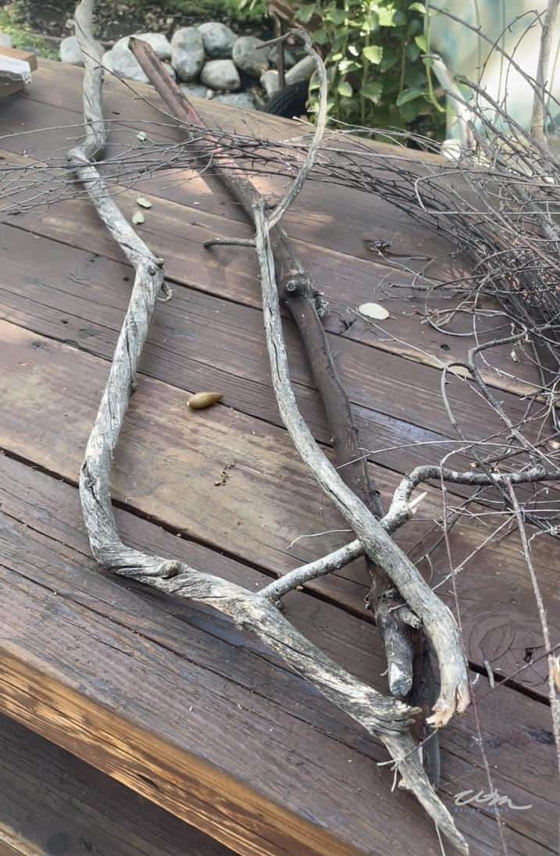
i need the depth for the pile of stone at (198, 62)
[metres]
The camera is 3.888 metres from the pile of stone at (198, 62).
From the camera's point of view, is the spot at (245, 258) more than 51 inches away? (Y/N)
Y
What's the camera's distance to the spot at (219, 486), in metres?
Somewhere near 1.458 metres.
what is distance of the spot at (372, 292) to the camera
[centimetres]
The depth is 179.6 centimetres.
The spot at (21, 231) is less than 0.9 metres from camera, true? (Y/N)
N
